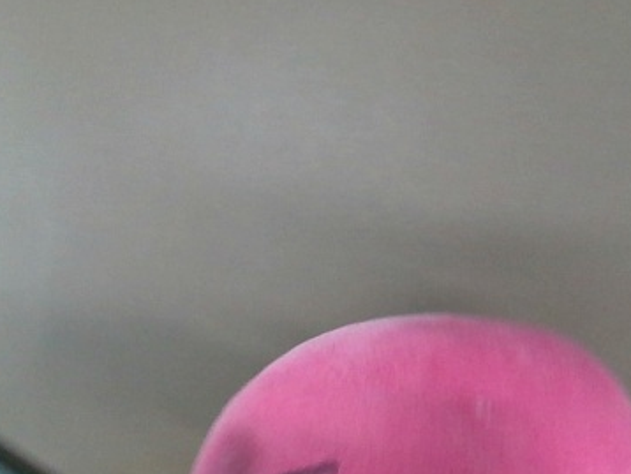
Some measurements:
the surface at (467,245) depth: 20 inches
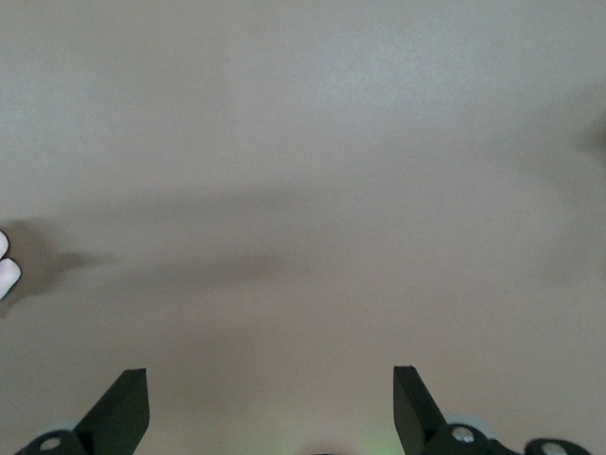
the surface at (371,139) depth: 23 inches
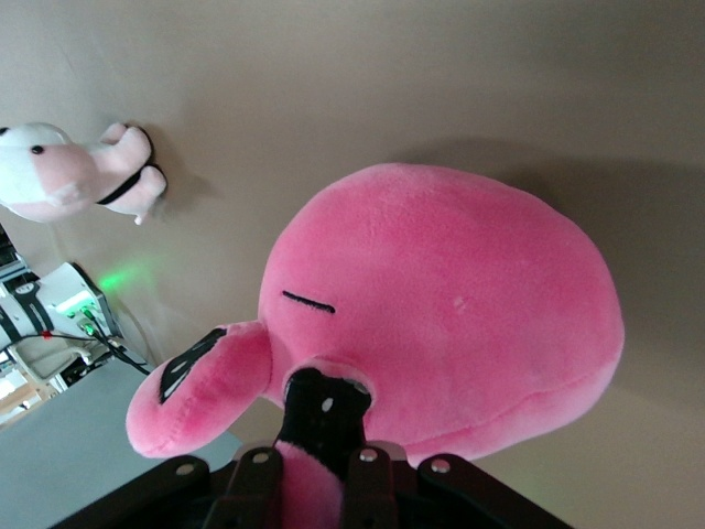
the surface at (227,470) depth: 5 inches
